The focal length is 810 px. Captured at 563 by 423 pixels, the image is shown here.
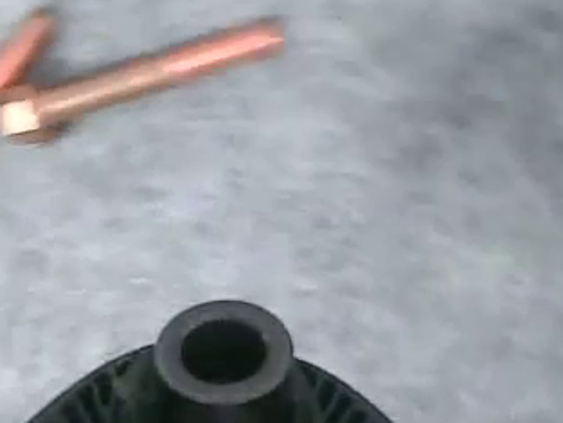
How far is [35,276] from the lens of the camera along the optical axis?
23.1cm

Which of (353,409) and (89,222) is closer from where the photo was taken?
(353,409)

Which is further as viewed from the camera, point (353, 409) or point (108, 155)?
point (108, 155)

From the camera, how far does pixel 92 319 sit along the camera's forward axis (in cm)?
23.0

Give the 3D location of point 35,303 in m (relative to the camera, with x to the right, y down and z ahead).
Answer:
(-0.071, 0.026, 0.231)

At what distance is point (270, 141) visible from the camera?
224 millimetres

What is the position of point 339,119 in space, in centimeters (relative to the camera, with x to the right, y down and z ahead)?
(1.5, -2.5, 22.2)

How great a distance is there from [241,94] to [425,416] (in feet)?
0.333

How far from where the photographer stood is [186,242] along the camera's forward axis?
227 mm

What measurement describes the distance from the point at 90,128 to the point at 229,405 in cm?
13.5

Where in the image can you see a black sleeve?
(223,355)

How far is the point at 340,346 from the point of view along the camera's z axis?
226 millimetres

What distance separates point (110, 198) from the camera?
22.8 cm

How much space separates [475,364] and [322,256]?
5.0 centimetres

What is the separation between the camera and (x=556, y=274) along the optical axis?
0.220 m

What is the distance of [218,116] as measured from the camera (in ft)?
0.735

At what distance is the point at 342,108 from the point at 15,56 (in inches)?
3.50

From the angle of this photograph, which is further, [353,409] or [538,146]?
[538,146]
